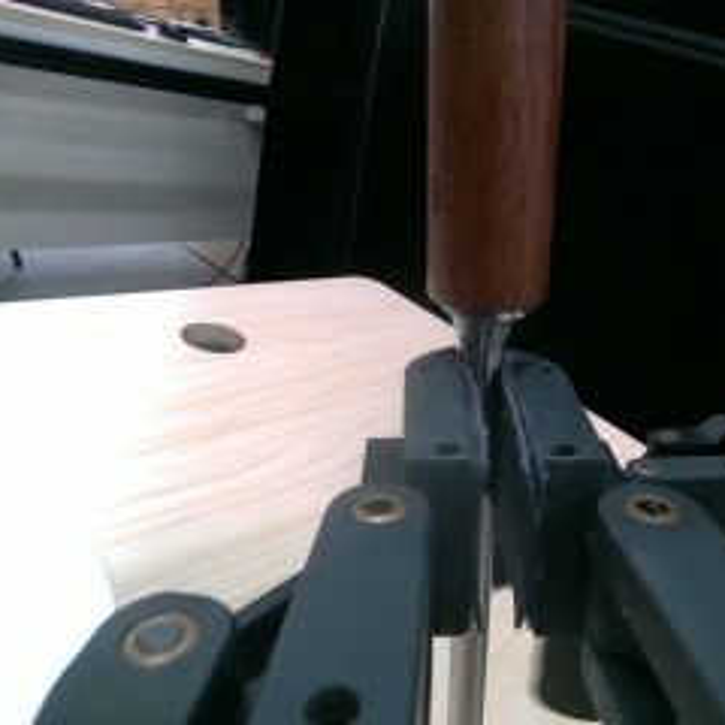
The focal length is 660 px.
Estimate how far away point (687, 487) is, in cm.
17.0
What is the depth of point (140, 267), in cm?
198.8
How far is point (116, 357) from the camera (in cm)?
44.3
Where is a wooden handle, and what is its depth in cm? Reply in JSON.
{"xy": [493, 37], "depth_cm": 8.3}
